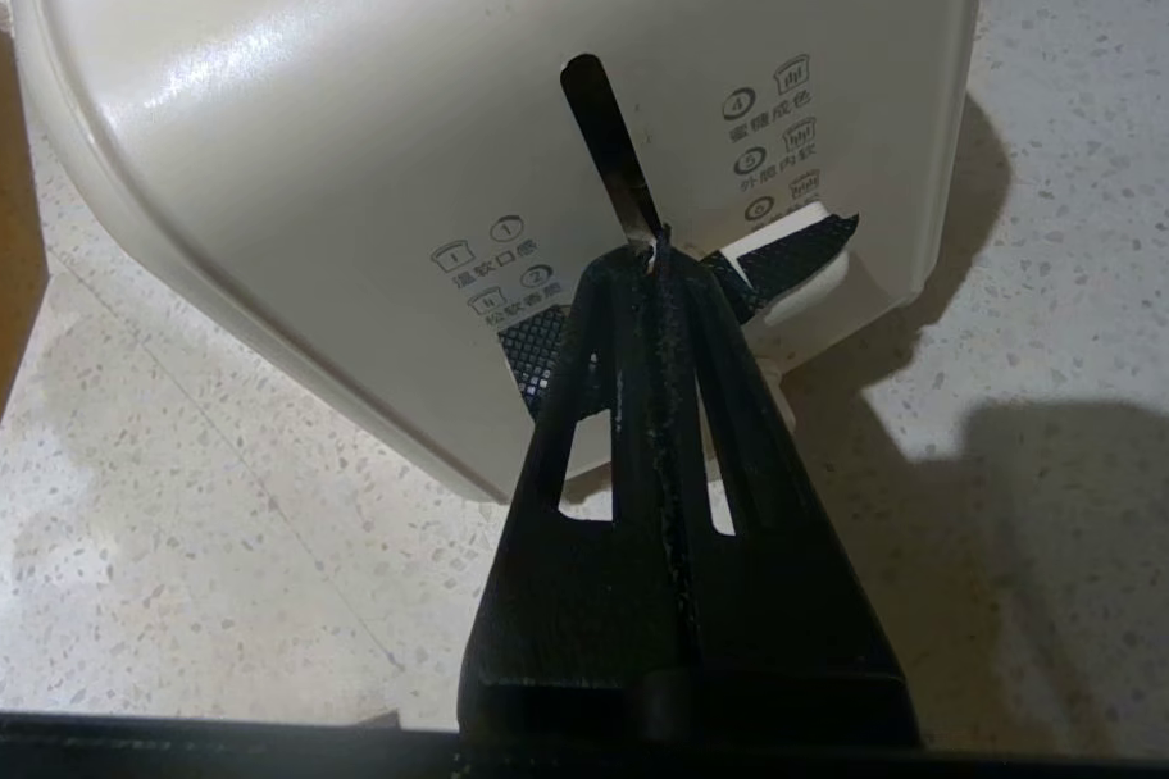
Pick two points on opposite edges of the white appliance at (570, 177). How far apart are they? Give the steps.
Actual span: about 13.4 cm
Opposite edges: (73, 177), (947, 177)
Apparent span = 947 - 73 = 874 px
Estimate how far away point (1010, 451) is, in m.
0.207
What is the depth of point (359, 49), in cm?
9.4
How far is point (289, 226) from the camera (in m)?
0.102
